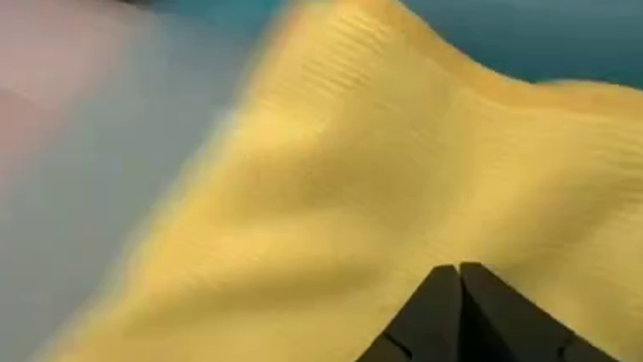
Query: Please tell me the depth of the point at 50,299 as seen from the camera.
Result: 19.4 centimeters
Query: For this photo, is the point at 214,95 or the yellow towel at pixel 416,137 closer to the camera?
Result: the yellow towel at pixel 416,137
Query: From the viewpoint of this shot, is the point at 85,180 under 50 centimeters away? (yes/no)
Result: yes
Query: From this vantage point, how far off is the point at 531,102?
Result: 11.1 centimeters
Query: Any idea how far the point at 457,255 is from the yellow towel at pixel 416,137?
Result: 2.7 centimeters
Query: What's the depth to the point at 335,324?
Result: 10.6 centimeters
